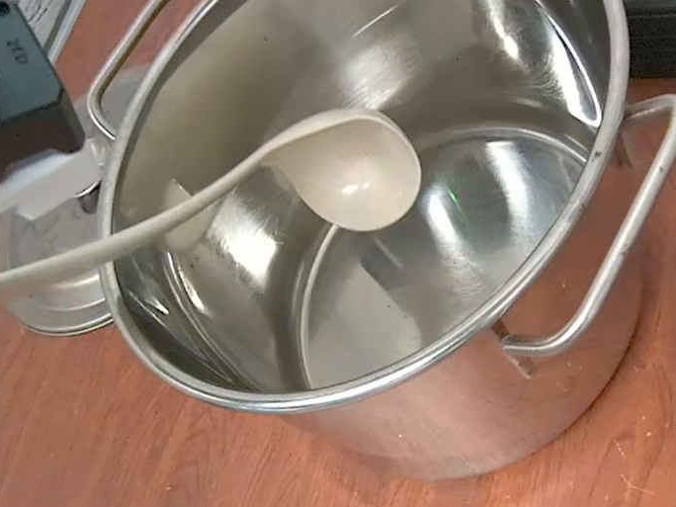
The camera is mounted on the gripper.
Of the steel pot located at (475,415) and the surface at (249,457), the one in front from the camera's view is the steel pot located at (475,415).
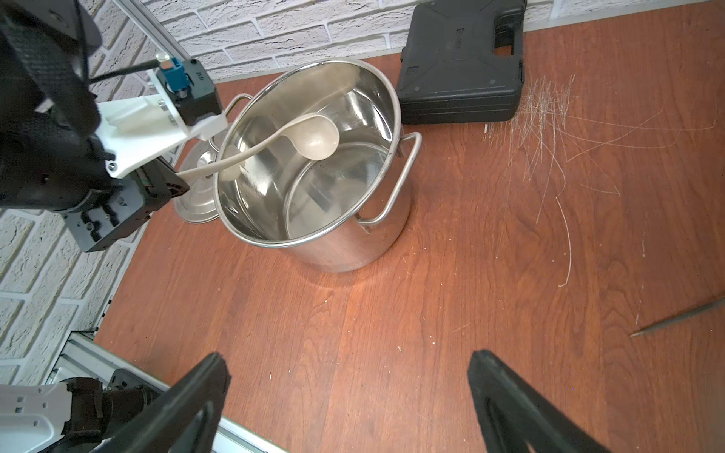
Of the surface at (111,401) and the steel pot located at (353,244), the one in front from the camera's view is the steel pot located at (353,244).
